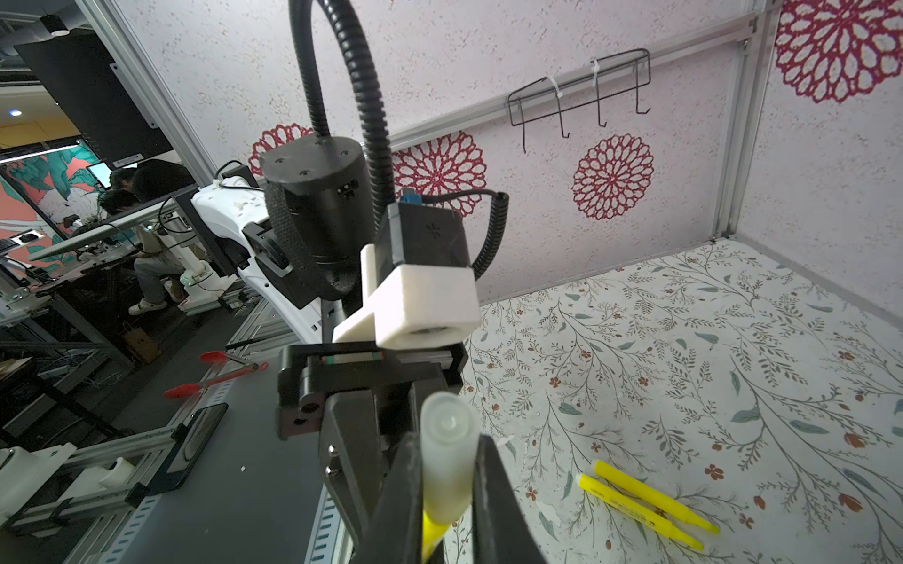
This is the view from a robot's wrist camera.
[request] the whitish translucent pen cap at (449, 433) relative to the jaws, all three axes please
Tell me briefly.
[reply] About 0.0 in left, 0.6 in up and 0.2 in back.
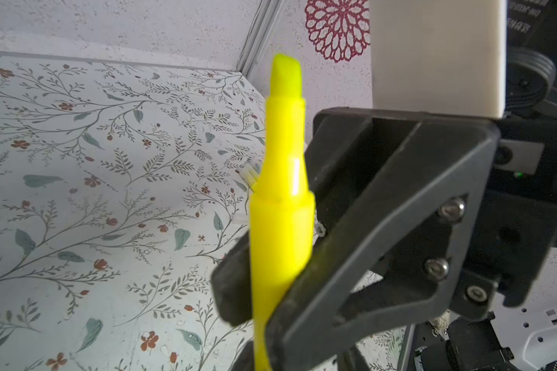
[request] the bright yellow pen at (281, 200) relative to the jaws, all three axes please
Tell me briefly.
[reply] About 0.2 in left, 2.5 in up and 0.4 in back.
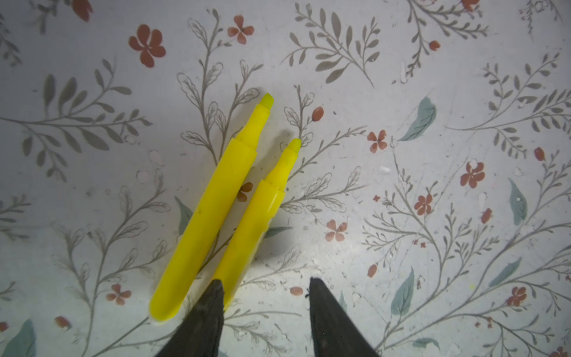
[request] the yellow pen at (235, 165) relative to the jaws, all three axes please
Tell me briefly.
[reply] About 0.7 in left, 2.0 in up and 1.0 in forward.
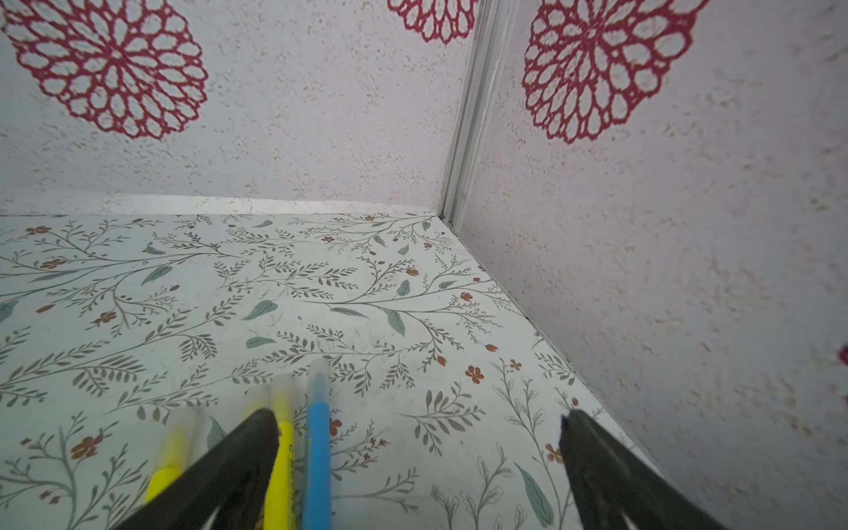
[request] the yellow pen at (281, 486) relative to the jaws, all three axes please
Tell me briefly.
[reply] About 3.1 in left, 3.7 in down and 1.3 in forward.
